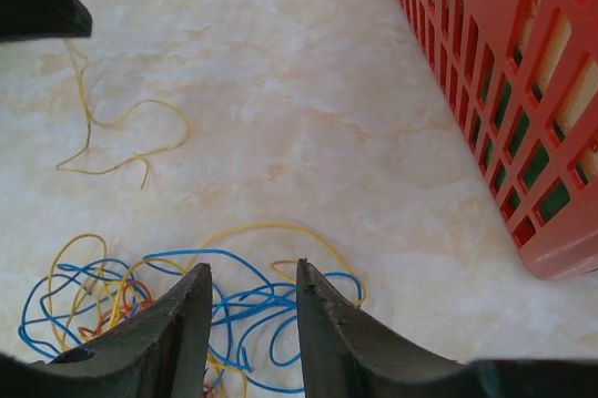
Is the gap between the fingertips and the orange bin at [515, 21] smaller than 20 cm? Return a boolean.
true
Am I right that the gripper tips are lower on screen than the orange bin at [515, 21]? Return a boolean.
true
